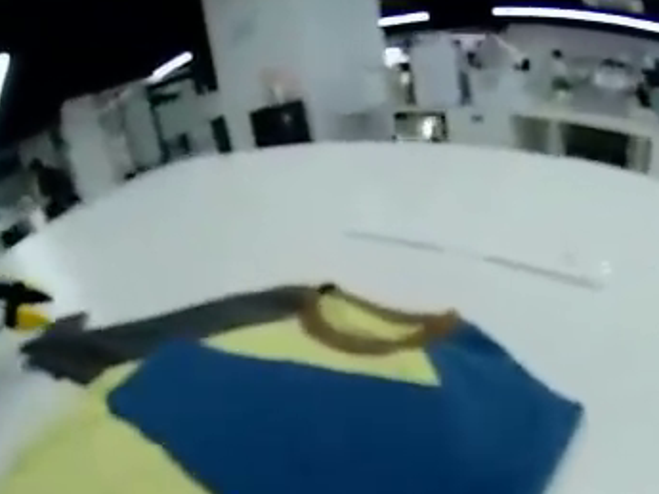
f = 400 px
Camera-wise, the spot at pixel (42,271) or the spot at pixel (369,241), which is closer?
the spot at pixel (369,241)
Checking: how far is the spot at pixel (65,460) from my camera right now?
approx. 0.222 m
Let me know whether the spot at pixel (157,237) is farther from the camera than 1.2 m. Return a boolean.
false
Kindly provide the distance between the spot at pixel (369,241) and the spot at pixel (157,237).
approx. 0.415 m
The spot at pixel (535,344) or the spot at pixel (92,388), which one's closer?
the spot at pixel (535,344)
